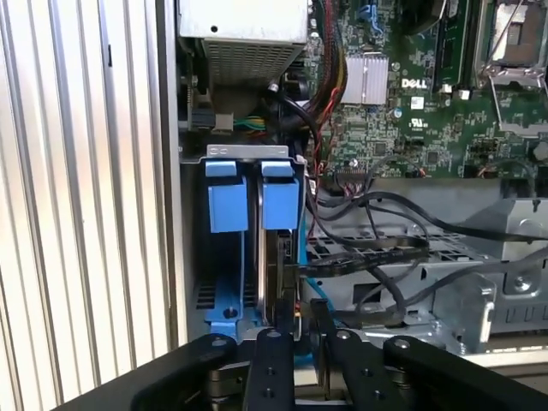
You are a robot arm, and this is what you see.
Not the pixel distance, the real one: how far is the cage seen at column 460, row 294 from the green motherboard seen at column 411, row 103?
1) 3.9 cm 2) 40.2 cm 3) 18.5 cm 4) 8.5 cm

3

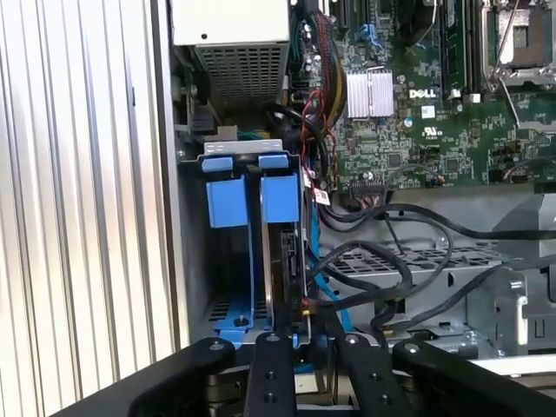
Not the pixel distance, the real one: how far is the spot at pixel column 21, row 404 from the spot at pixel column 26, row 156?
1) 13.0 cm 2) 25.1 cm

2

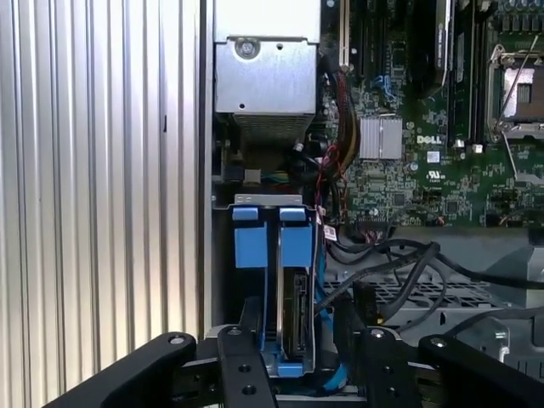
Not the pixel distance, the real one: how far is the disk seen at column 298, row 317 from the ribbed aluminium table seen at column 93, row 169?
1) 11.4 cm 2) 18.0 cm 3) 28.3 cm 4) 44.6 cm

3

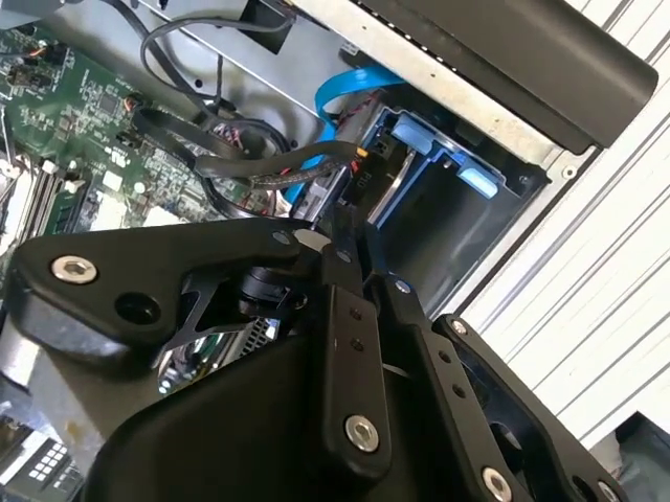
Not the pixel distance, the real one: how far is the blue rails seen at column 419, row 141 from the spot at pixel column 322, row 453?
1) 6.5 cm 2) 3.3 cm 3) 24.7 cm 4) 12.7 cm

4

